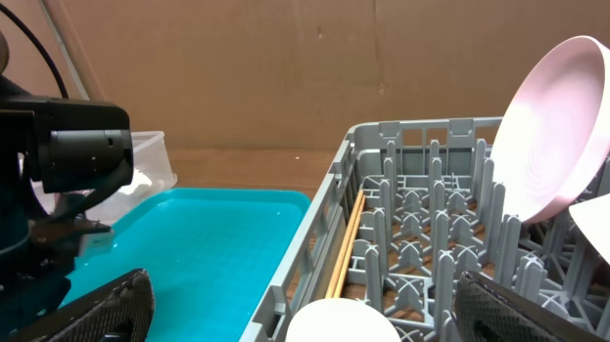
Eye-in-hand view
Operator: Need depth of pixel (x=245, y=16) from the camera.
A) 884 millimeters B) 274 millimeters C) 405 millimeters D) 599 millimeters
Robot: D
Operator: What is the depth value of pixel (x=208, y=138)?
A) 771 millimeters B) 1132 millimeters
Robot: A
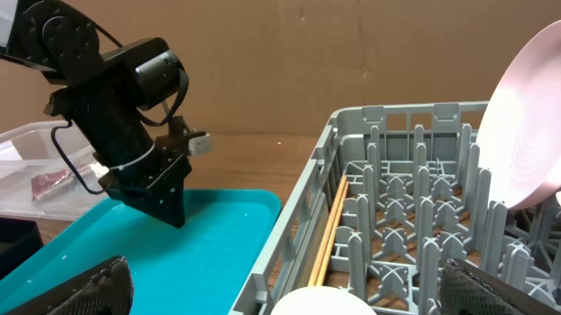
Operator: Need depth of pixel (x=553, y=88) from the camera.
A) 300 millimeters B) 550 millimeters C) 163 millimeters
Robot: A
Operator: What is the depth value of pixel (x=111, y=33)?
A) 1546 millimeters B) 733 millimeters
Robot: B
